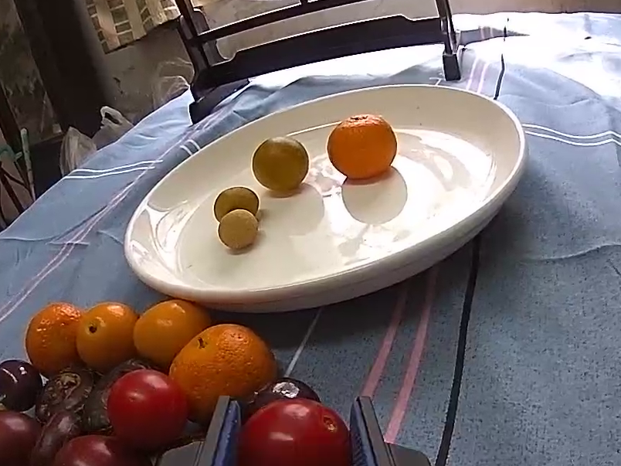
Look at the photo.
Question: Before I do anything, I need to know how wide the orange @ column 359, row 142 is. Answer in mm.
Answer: 45 mm

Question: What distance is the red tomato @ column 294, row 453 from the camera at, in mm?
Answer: 116 mm

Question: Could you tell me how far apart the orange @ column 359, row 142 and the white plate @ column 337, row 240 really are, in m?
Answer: 0.074 m

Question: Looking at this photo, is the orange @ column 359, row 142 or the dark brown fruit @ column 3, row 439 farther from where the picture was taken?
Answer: The orange

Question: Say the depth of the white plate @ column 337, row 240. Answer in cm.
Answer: 26.2 cm

